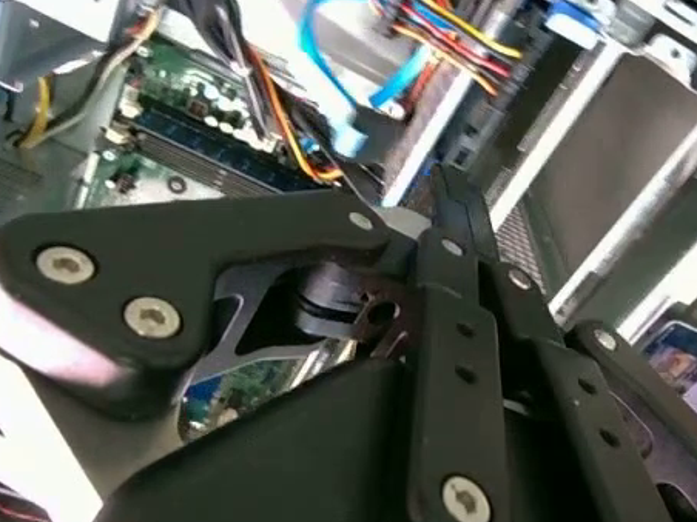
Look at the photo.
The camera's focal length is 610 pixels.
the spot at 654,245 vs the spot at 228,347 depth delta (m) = 0.12
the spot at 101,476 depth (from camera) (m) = 0.07
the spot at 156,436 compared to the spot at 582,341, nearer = spot at 156,436
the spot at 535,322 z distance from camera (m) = 0.11
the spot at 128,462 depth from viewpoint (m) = 0.07
